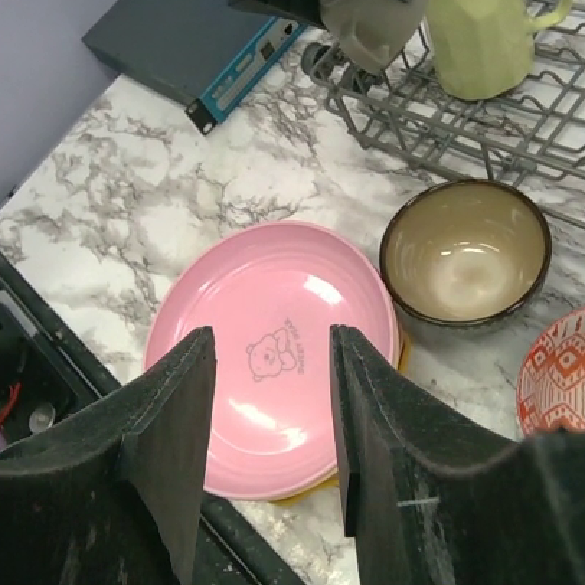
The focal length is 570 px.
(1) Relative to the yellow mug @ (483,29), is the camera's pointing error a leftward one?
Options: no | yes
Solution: yes
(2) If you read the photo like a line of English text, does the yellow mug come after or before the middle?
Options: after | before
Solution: after
